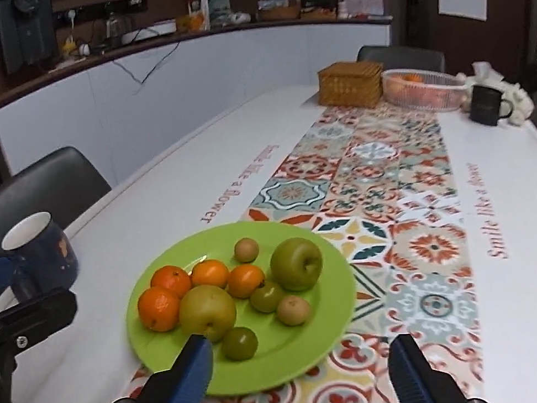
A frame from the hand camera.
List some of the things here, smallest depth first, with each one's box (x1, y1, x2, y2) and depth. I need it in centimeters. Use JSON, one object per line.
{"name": "green pear", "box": [180, 285, 236, 343], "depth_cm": 26.7}
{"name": "green plate", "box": [127, 222, 356, 396], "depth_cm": 26.7}
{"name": "orange tangerine", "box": [137, 286, 180, 332], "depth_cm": 27.2}
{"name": "small brown round fruit", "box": [276, 295, 312, 326], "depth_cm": 28.7}
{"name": "orange tangerine", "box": [150, 265, 192, 299], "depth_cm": 30.8}
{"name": "orange tangerine", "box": [228, 264, 265, 299], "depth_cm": 31.7}
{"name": "dark blue mug", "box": [1, 212, 78, 303], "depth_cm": 31.9}
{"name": "orange tangerine", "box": [191, 259, 229, 289], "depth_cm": 32.3}
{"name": "small brown round fruit", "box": [234, 238, 259, 263], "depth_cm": 36.2}
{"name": "black mug", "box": [470, 85, 514, 126], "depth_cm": 72.2}
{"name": "white plastic basket", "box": [382, 69, 468, 112], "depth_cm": 81.1}
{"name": "woven brown basket", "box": [318, 61, 383, 107], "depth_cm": 83.4}
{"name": "black chair", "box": [357, 45, 445, 72], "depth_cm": 120.2}

